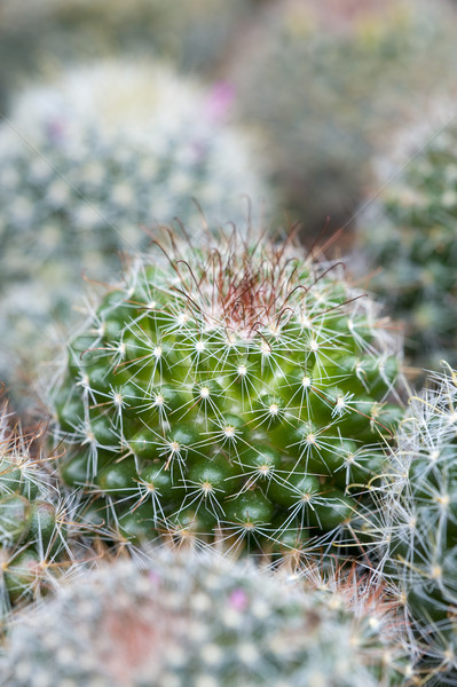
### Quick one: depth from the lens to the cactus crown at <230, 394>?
Estimated at 172 mm.

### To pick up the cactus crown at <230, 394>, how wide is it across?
60 mm

